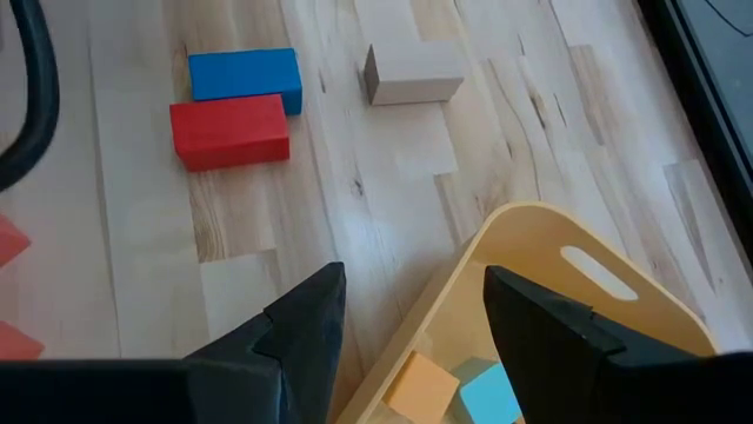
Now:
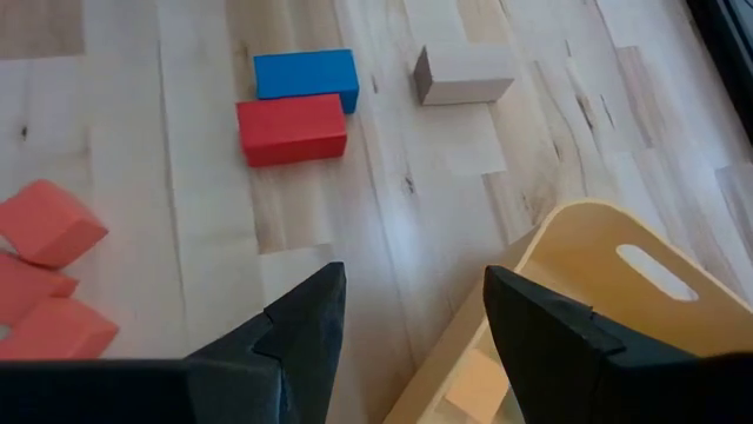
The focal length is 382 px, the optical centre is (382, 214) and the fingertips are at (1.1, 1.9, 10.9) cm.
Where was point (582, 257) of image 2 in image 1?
[529, 258]
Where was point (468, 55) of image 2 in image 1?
[418, 54]
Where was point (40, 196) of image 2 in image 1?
out of view
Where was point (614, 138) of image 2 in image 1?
[567, 136]
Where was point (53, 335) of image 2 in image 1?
out of view
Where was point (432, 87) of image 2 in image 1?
[379, 87]
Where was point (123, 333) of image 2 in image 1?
[47, 351]
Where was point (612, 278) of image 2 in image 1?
[558, 278]
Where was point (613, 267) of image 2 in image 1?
[558, 268]
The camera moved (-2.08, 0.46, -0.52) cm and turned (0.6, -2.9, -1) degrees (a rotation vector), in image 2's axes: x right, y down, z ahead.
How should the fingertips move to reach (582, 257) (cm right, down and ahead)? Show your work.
Same point in image 1: (529, 258)
Lens distortion: small
With the camera's turn undone = (529, 258) rotated by (-0.6, 2.9, 1) degrees = (551, 266)
Disparity in x = 551 - 582 = -31 px
Pixels from centre = 551 - 382 = 169 px
Depth = (focal length * move right - pixels from centre * move ahead) / disparity = (382 * (-2.08) - 169 * (-0.52)) / (-31) = (-794.56 - (-87.88)) / (-31) = -706.68 / (-31) = 22.8 cm
Right of the camera: about 12.1 cm
Down from the camera: about 2.6 cm
From the fingertips = (right, down, depth) - fingertips = (12.1, 2.6, 22.8) - (1.1, 1.9, 10.9) = (11.0, 0.7, 11.9) cm
Is that point where the fingertips would close? no
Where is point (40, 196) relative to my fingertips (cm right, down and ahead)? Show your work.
Same point in image 1: out of view, so can't triangulate
Estimated depth: about 18.6 cm
Right of the camera: about -16.9 cm
Down from the camera: about -0.9 cm
From the fingertips = (right, down, depth) - fingertips = (-16.9, -0.9, 18.6) - (1.1, 1.9, 10.9) = (-18.0, -2.8, 7.7) cm
Is that point where the fingertips would close? no
